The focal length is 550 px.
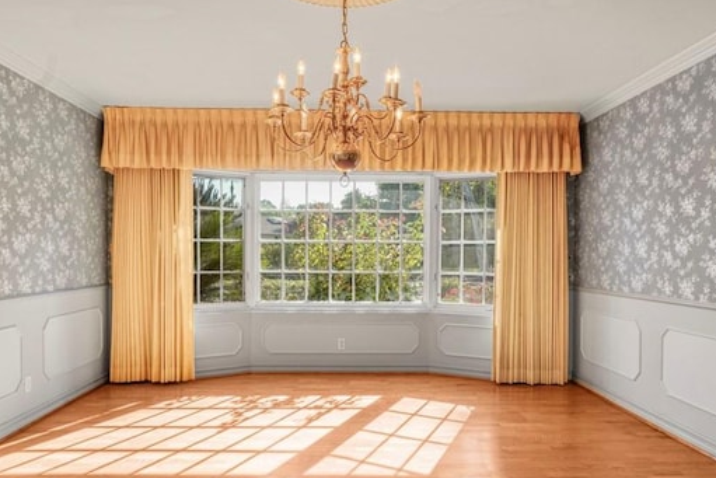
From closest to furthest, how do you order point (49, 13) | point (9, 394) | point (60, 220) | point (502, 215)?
1. point (49, 13)
2. point (9, 394)
3. point (60, 220)
4. point (502, 215)

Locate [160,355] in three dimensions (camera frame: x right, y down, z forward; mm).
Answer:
(-1803, 1063, 4943)

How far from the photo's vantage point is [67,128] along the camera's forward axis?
4.36 m

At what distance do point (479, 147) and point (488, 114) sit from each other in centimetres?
30

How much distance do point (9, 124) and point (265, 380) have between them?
2934 mm

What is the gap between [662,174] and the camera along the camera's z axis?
381 cm

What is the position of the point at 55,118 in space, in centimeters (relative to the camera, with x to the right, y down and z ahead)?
(-229, -91, 418)

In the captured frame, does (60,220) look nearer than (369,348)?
Yes

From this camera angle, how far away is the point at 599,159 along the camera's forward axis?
4718 mm

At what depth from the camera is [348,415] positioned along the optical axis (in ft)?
13.2

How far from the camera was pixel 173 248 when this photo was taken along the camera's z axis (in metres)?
4.97

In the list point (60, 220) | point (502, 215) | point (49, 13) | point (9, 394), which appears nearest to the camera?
point (49, 13)

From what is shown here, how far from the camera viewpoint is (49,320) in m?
4.05

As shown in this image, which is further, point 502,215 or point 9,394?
point 502,215

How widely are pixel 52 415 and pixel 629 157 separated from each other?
4764 millimetres

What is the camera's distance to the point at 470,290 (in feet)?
17.7

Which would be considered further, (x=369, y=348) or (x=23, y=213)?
(x=369, y=348)

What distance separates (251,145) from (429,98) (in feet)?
5.21

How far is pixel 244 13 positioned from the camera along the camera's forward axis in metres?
2.97

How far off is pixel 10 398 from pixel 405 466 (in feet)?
8.65

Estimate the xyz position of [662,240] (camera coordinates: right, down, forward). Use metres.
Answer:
(2.10, 0.01, 3.79)

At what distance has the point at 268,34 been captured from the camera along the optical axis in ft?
10.6

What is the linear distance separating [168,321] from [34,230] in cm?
145
